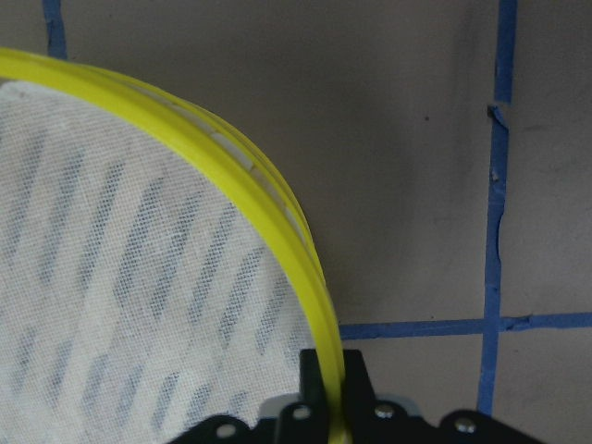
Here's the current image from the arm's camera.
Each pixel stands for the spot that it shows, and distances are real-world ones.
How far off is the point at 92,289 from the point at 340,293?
about 0.138 metres

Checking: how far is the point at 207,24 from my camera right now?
about 0.225 metres

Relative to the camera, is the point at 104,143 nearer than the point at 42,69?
no

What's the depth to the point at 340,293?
about 0.254 metres

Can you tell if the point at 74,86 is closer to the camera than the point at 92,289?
yes

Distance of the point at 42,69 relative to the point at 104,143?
about 0.039 metres

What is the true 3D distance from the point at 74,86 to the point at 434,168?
about 0.187 metres

